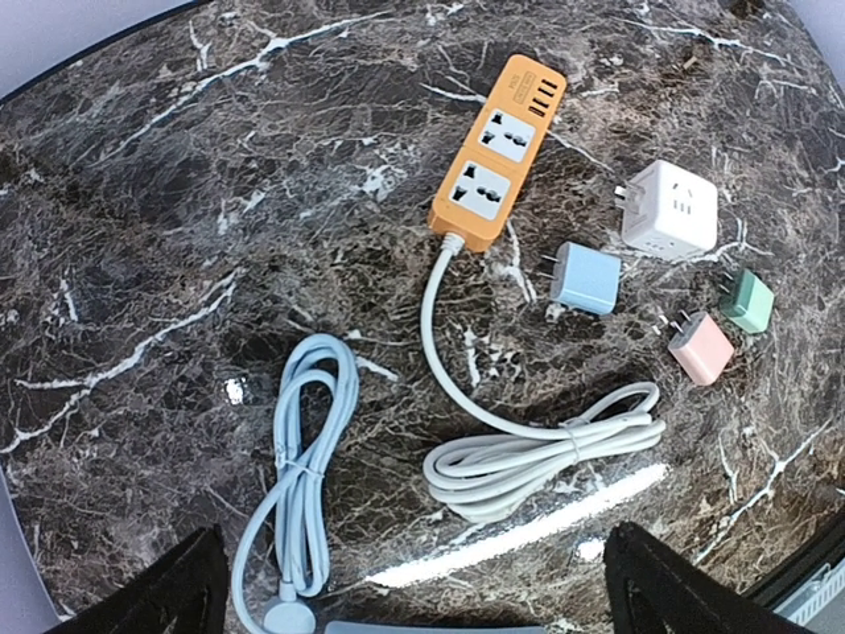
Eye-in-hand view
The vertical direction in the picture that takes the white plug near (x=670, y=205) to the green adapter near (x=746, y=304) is down.
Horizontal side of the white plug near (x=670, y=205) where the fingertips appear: left
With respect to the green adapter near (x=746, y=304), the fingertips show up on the left side of the frame.
